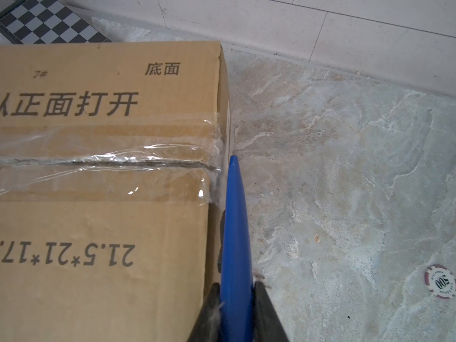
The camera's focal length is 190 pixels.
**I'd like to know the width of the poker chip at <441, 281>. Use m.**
0.041 metres

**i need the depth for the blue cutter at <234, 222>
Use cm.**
9.8 centimetres

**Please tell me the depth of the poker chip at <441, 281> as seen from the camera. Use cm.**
26.8 centimetres

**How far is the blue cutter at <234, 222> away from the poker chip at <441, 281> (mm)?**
354 millimetres

